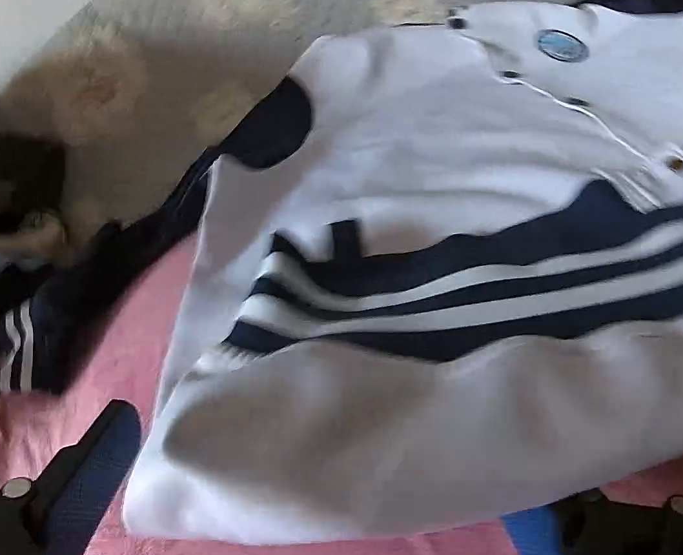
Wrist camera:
Operator: Between the surface at <14, 97> and the white jacket at <462, 171>, what's the distance? Roughly is fine.
Robot: Best guess: 0.72 meters.
Operator: Depth check: which is nearer the camera, the surface at <186, 8> or the white jacket at <462, 171>?
Robot: That's the white jacket at <462, 171>.
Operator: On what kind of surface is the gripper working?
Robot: A pink cloth
Operator: From the camera, how far is the surface at <46, 492>? Roughly is fine.
Robot: 0.05 meters or so.
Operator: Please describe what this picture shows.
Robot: A white garment with dark navy sections and white stripes is spread out on a pink cloth, with parts of a gripper visible at the lower edge.
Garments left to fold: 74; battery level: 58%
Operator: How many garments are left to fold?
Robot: There are 74 garments left to fold.
